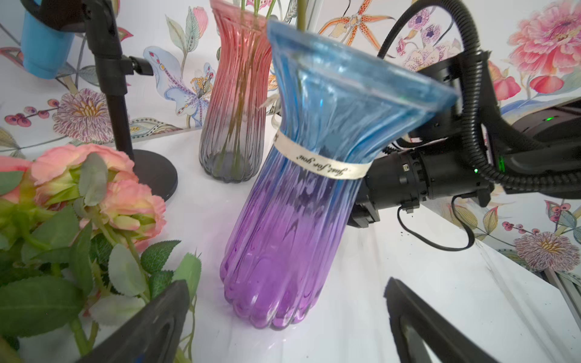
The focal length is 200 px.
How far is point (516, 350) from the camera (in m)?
0.258
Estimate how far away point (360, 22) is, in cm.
48.9
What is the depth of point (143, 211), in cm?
19.6
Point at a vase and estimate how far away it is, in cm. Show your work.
Position in the image: (233, 131)
Endpoints: (212, 90), (266, 94)
Span in the image = √((266 − 212)² + (94 − 90)²) = 54 px
Physical span ≈ 7.2 cm
Depth = focal length × physical span / span in the image = 200 × 7.2 / 54 = 26.7 cm
